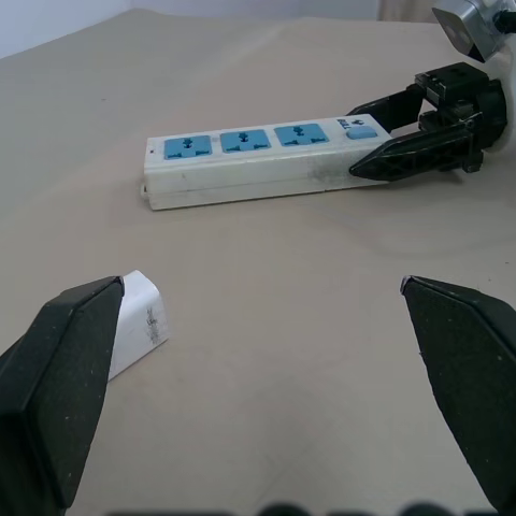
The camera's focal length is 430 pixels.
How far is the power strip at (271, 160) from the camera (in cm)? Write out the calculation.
Real span ≈ 15.4 cm
Endpoints: (144, 175), (374, 149)
Apparent span = sqrt((374 - 144)^2 + (175 - 149)^2) = 231 px
Distance = focal length * real span / apparent span = 430 * 15.4 / 231 = 28.7 cm
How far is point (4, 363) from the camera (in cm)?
6.4
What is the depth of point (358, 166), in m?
0.281
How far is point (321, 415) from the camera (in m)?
0.171
